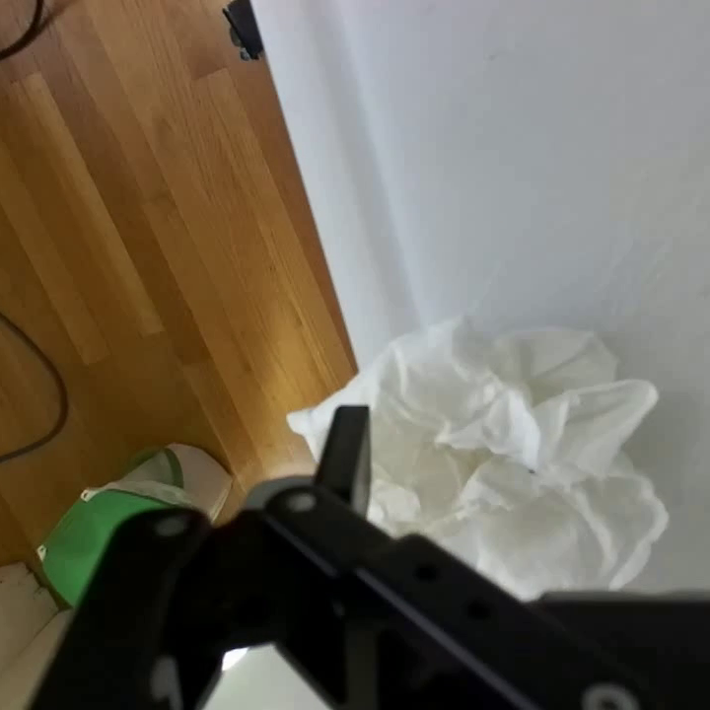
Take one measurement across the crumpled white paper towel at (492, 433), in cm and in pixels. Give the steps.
True size ≈ 9.1 cm
Endpoints: (363, 369), (667, 520)
Apparent size = sqrt((667 - 363)^2 + (520 - 369)^2) = 339 px
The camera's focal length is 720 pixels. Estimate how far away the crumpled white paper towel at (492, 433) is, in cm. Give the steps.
Distance from the camera = focal length * true size / apparent size = 720 * 9.1 / 339 = 19.3 cm
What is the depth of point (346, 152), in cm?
19.0
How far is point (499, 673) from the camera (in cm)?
7.3
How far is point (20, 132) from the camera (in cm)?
121.5
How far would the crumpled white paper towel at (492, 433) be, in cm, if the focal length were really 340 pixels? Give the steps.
Distance from the camera = focal length * true size / apparent size = 340 * 9.1 / 339 = 9.1 cm
